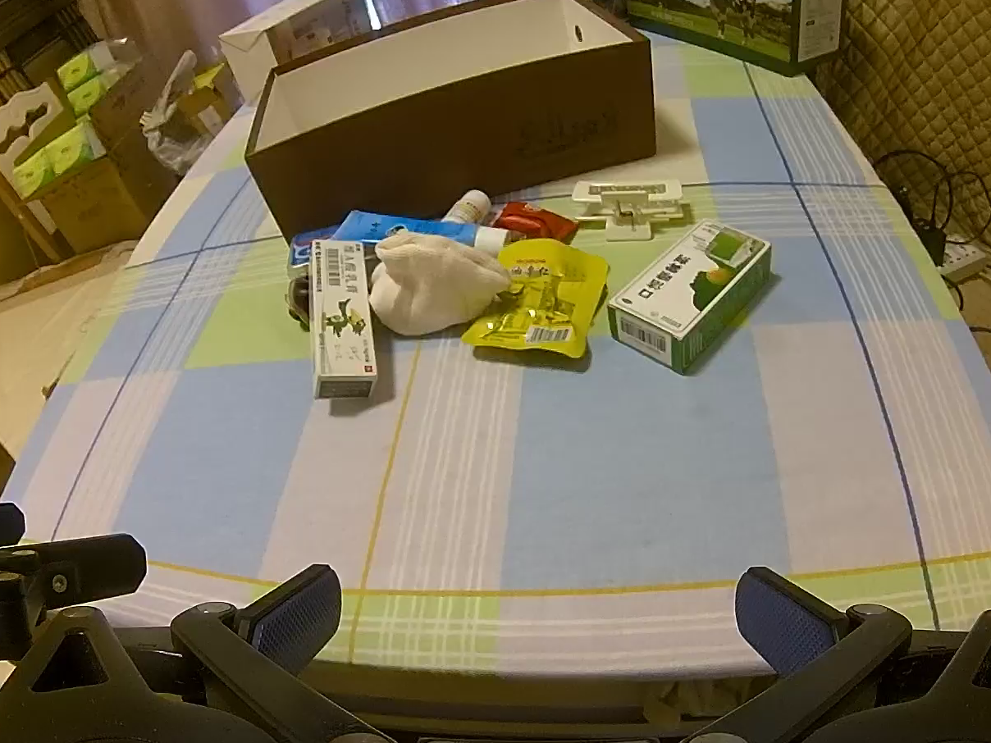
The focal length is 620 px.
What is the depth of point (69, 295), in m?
1.065
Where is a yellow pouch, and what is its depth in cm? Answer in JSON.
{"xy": [545, 310], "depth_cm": 39.6}
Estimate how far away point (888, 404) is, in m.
0.328
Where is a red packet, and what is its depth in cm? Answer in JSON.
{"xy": [522, 218], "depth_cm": 44.7}
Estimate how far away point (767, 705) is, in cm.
6.4
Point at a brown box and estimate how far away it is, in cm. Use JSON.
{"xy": [522, 88], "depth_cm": 42.5}
